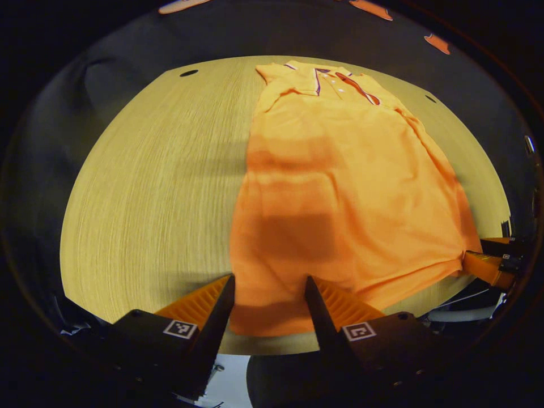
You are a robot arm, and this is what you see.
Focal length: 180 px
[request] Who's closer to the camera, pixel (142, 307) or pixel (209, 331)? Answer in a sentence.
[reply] Between pixel (142, 307) and pixel (209, 331), the one closer to the camera is pixel (209, 331).
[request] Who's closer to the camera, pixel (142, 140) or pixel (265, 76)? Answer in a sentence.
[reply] Between pixel (142, 140) and pixel (265, 76), the one closer to the camera is pixel (142, 140).
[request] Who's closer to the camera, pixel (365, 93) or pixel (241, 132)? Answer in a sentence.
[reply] Between pixel (365, 93) and pixel (241, 132), the one closer to the camera is pixel (241, 132).
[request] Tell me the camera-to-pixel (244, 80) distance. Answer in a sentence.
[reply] Pixel (244, 80) is at a depth of 29.1 centimeters.
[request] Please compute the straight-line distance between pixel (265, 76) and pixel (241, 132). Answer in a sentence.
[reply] Measured in 3D, the distance from pixel (265, 76) to pixel (241, 132) is 21.6 centimeters.
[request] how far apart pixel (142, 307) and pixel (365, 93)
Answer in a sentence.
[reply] In the real scene, pixel (142, 307) and pixel (365, 93) are separated by 52.9 centimeters, point to point.
